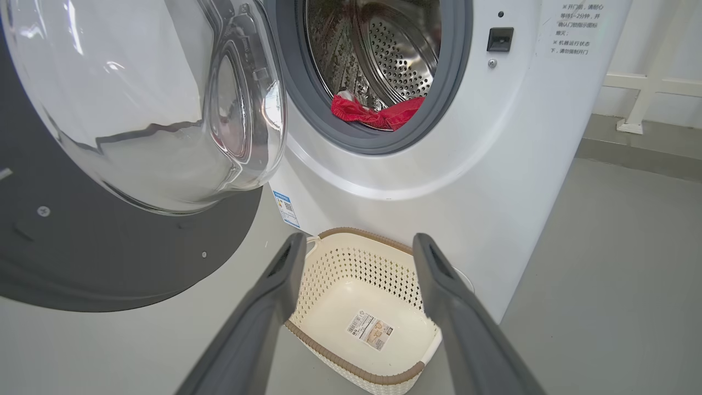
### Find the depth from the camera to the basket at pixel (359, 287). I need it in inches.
25.0 inches.

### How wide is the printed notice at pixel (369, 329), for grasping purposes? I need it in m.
Around 0.053 metres across.

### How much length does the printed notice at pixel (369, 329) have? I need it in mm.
82 millimetres, roughly.

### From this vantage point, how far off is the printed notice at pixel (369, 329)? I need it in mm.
Approximately 553 millimetres.

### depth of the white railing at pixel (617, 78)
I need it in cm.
That's 86.9 centimetres.

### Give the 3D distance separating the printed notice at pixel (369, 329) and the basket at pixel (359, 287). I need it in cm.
Around 10.8 centimetres.

